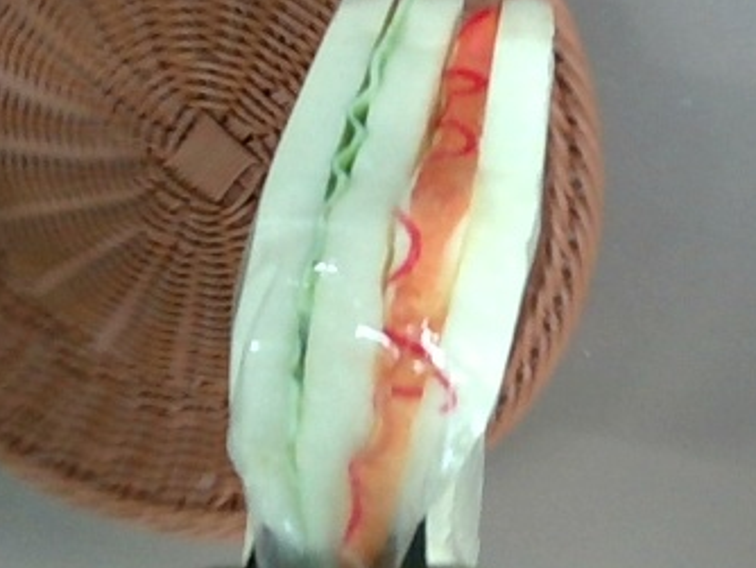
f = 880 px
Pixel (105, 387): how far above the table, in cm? 1.9
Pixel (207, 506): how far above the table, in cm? 5.0
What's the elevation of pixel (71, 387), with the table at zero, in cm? 2.5
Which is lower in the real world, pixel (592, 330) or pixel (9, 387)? pixel (592, 330)
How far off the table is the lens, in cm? 33.7
